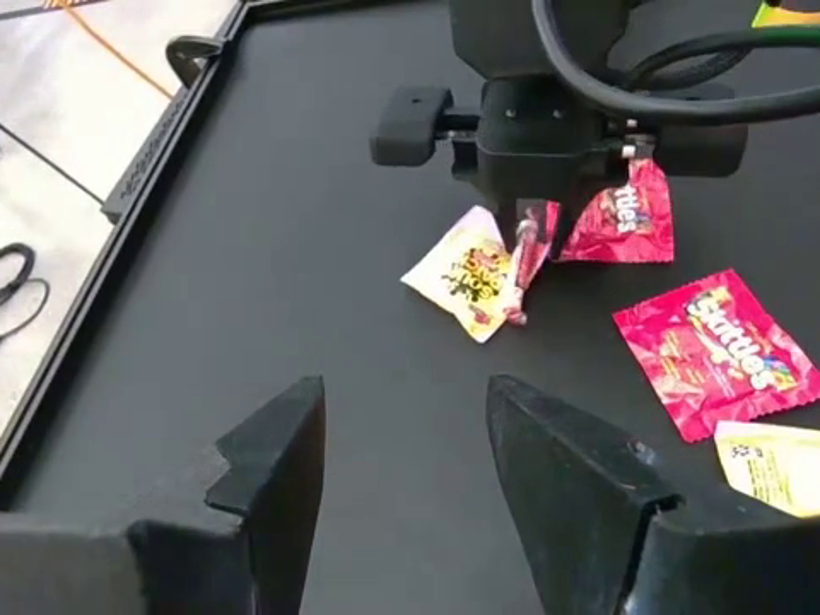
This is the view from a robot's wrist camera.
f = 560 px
What would you say the width of the red packet at column 730, row 369 is?
Answer:
The true width of the red packet at column 730, row 369 is 73 millimeters.
Estimate the real-world distance between the red packet at column 730, row 369 and the yellow packet at column 460, row 274.
Answer:
The distance from the red packet at column 730, row 369 to the yellow packet at column 460, row 274 is 163 millimeters.
